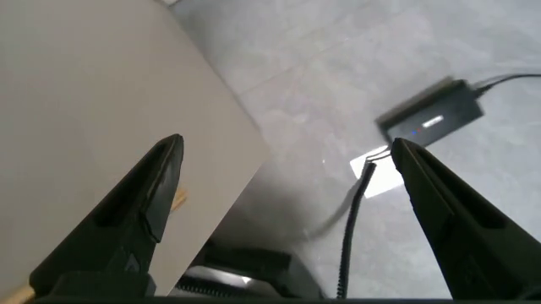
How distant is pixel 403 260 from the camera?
73.7 centimetres

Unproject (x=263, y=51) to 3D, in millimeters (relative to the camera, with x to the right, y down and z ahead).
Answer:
(-14, -239, 670)

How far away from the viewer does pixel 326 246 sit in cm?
75.7

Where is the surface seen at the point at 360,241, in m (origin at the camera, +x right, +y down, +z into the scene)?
(0.244, 0.245, 0.738)

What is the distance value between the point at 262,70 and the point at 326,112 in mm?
188

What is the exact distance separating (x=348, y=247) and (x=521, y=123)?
1.608 feet

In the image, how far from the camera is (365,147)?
682 millimetres

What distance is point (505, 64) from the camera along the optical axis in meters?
0.601

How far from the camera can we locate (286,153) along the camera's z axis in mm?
712

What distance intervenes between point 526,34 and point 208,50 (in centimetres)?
70.6

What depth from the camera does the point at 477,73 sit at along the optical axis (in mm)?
613

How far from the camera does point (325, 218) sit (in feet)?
2.420

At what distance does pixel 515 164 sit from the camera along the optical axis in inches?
25.36

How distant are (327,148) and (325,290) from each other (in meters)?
0.422

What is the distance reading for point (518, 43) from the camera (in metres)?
0.591

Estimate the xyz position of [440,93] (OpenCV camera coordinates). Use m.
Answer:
(0.382, -0.127, 0.612)

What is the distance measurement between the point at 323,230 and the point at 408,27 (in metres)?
0.537

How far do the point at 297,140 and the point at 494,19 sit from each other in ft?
1.622
